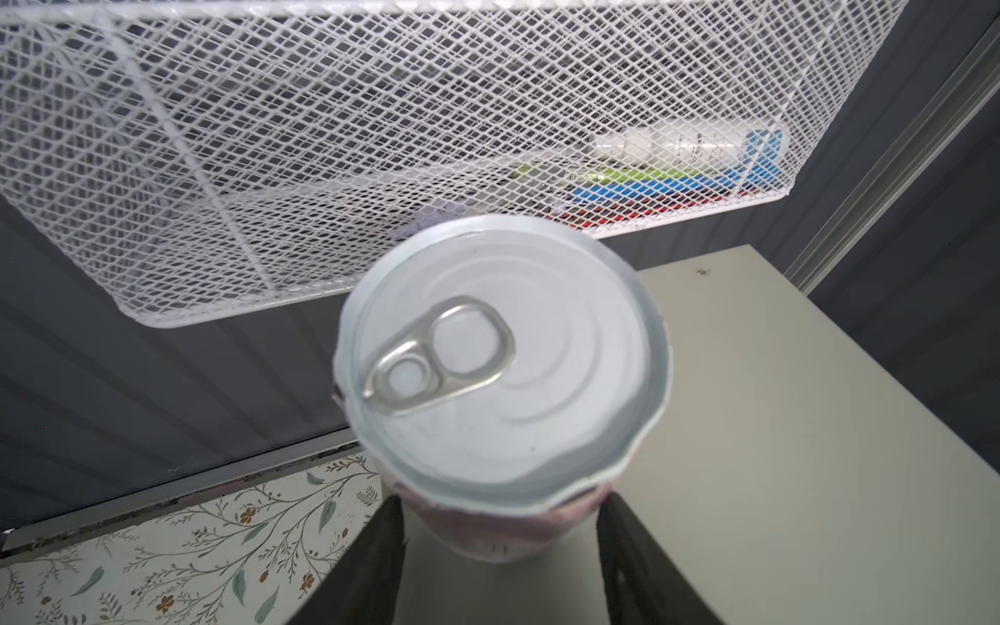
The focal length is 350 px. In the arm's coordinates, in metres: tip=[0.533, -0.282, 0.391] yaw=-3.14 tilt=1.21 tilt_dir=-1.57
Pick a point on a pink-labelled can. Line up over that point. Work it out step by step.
Pink-labelled can: pixel (503, 366)
Going straight down, the gripper lands at: (497, 516)
Offset right in the picture ~ 0.001 m
Offset up in the picture ~ 0.016 m
Picture right, in the arm's axes = (cos(yaw), sin(yaw)) = (cos(-3.14), sin(-3.14)) = (-1.000, -0.002)
Picture up, in the arm's axes = (-sin(yaw), cos(yaw)) = (0.002, -1.000)
Move = offset right * picture right + offset up * picture up = 0.001 * (-1.000, -0.002) + 0.016 * (0.002, -1.000) = (-0.001, -0.016) m
New position = tip + move = (0.533, -0.282) + (-0.001, -0.016) = (0.532, -0.298) m
Distance to move = sqrt((-0.001)**2 + (-0.016)**2) = 0.016 m
Already lined up (within 0.02 m)? 0.016 < 0.02, so yes
